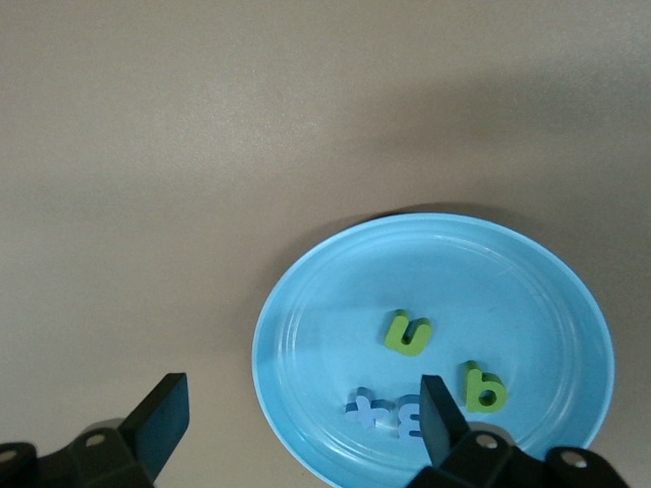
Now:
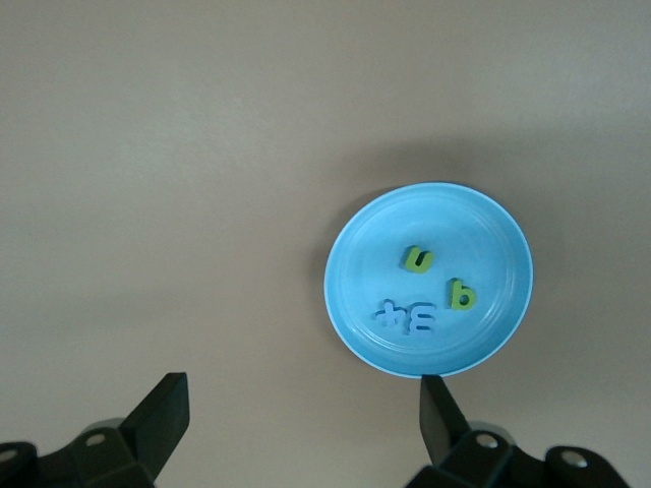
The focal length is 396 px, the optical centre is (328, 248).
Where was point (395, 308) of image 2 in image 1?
[374, 403]
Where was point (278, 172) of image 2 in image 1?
[183, 193]
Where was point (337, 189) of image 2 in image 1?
[274, 219]
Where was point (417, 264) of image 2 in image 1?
[405, 342]
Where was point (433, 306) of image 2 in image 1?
hidden
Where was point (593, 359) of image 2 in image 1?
out of view
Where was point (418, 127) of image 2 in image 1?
[404, 112]
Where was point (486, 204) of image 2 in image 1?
[526, 251]
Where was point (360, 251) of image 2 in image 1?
[315, 316]
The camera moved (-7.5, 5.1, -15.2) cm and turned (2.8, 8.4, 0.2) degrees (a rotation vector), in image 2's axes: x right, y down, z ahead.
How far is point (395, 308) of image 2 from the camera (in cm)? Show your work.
Match in image 1: (374, 403)
Lens distortion: small
Without the rotation = (374, 403) rotated by (-2.8, -8.4, -0.2) degrees = (317, 425)
Shift in y = 425 − 308 = 117 px
Pixels from centre = 425 − 248 = 177 px
Depth = (focal length × move down − pixels from centre × move ahead) / shift = (396 × 5.1 − 177 × (-15.2)) / 117 = (2019.6 − (-2690.4)) / 117 = 4710 / 117 = 40.3 cm
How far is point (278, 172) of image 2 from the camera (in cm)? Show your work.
Match in image 1: (183, 193)
Lens distortion: small
Without the rotation = (183, 193) rotated by (-2.8, -8.4, -0.2) degrees = (114, 210)
Shift in x = 114 − 278 = -164 px
Pixels from centre = 114 − 328 = -214 px
Depth = (focal length × move right − pixels from centre × move ahead) / shift = (396 × (-7.5) − (-214) × (-15.2)) / (-164) = (-2970 − 3252.8) / (-164) = -6222.8 / (-164) = 37.9 cm
